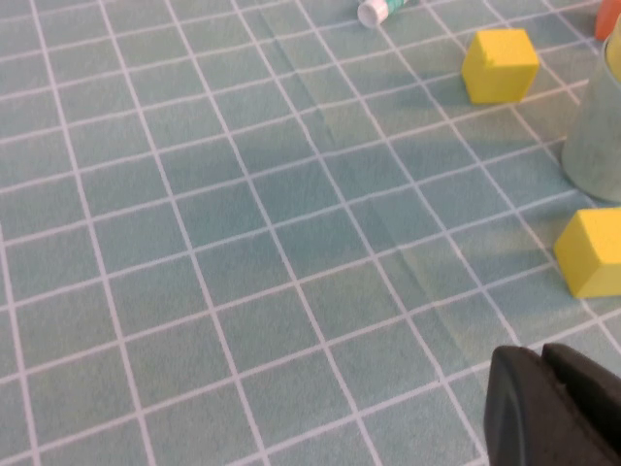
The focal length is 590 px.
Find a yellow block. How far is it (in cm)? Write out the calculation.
Location: (501, 63)
Edges: (463, 66), (538, 66)
Size in the image = 538 - 463 = 75 px
True size ≈ 5.0 cm
Distance = focal length · true size / size in the image = 590 · 5.0 / 75 = 39.3 cm
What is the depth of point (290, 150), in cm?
37.8
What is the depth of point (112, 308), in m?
0.311
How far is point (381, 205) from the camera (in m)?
0.357
